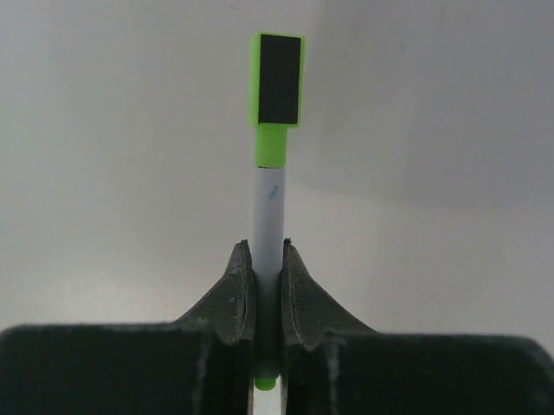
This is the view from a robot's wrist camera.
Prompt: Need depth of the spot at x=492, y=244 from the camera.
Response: The depth is 181 millimeters.

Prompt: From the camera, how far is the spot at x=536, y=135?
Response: Somewhere near 169 millimeters.

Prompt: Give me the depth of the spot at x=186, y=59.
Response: That's 177 millimeters.

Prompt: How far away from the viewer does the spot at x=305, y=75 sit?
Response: 173 millimeters or so.

